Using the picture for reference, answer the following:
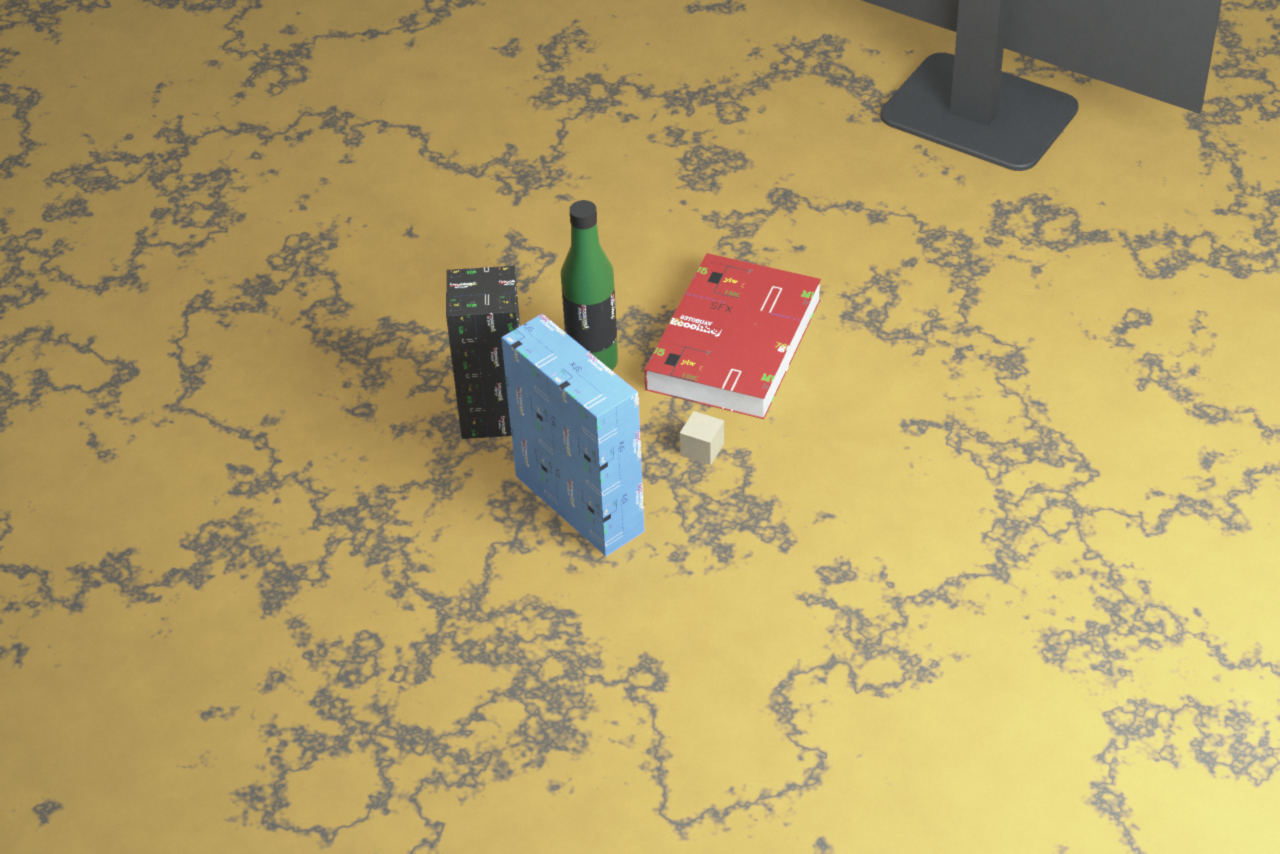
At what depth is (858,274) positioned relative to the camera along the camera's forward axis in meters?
2.775

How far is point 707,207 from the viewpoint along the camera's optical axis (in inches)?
112.98

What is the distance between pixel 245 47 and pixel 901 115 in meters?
0.900

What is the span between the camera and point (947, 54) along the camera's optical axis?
3056 mm

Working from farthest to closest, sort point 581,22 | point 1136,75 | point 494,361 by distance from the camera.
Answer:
1. point 581,22
2. point 1136,75
3. point 494,361

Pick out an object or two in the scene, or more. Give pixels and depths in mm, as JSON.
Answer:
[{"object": "book", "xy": [733, 335], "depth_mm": 2659}, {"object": "monitor", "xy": [1056, 34], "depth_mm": 2827}]

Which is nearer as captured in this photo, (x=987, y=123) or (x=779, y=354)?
(x=779, y=354)

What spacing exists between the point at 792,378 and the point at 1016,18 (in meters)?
0.569

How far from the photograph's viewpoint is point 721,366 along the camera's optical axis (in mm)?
2624

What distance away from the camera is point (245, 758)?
7.556 feet

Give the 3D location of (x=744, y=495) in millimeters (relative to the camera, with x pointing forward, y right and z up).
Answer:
(2530, 115, -75)

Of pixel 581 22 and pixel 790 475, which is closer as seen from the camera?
pixel 790 475

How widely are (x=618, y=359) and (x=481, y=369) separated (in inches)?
8.64

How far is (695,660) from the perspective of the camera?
237.2cm

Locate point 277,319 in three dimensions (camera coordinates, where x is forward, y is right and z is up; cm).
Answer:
(275.2, -43.5, 12.9)

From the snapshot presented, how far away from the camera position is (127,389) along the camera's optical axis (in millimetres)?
2677

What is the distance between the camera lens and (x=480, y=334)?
248.7 cm

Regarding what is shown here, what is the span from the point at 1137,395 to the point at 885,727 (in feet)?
1.841
